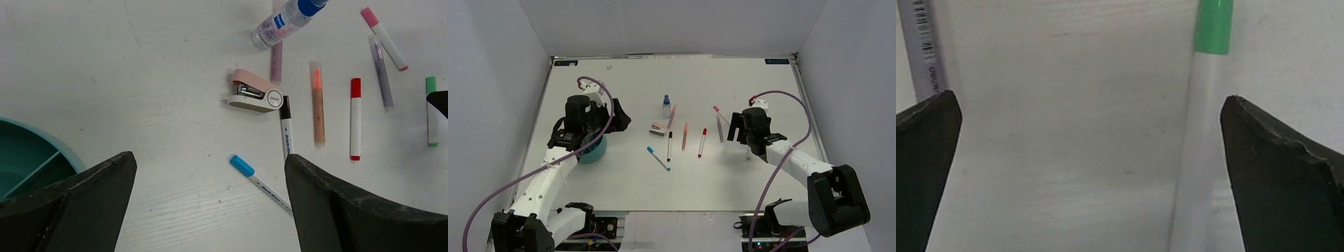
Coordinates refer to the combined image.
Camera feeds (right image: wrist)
[request] my fingertips and the green pen at column 1201, row 122, less than 30 millimetres apart?
[A] Yes [B] No
[reply] [B]
